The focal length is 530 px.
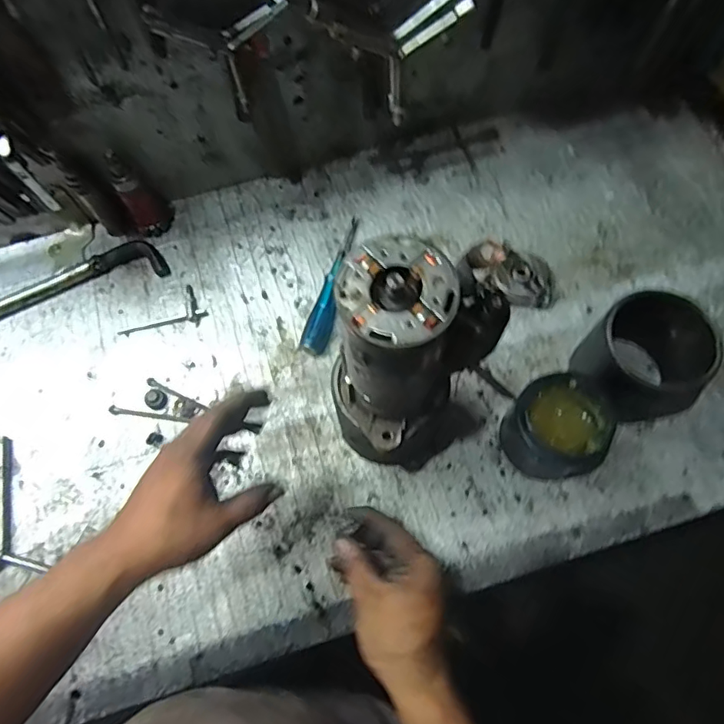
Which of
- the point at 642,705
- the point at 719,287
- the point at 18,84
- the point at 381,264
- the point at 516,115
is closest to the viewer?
the point at 381,264

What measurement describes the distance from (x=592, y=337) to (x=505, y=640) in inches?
48.33

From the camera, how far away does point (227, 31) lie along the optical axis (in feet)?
1.70

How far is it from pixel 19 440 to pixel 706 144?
0.96 metres

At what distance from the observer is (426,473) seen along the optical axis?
1.918ft

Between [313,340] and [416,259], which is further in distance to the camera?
[313,340]

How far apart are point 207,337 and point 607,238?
521 millimetres

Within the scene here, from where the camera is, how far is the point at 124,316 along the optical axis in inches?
26.45

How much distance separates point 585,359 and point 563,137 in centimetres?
35.3

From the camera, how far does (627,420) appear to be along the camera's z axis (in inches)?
22.93

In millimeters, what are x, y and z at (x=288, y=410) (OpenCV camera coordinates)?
(-85, 56, 617)

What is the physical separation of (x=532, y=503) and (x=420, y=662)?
0.783 feet

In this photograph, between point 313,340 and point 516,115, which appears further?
point 516,115

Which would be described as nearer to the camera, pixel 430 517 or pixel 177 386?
pixel 430 517

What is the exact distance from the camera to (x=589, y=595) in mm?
1808

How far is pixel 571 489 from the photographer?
0.57m

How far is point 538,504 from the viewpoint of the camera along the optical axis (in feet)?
1.87

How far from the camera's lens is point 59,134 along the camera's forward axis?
584 mm

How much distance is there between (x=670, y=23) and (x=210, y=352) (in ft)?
2.28

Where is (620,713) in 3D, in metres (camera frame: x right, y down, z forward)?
(0.773, 1.051, 1.596)

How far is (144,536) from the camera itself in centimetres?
39.0

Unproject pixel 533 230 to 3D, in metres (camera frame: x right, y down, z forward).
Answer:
(0.222, -0.170, 0.692)

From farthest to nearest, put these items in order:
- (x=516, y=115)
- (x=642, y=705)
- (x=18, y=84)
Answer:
(x=642, y=705) → (x=516, y=115) → (x=18, y=84)
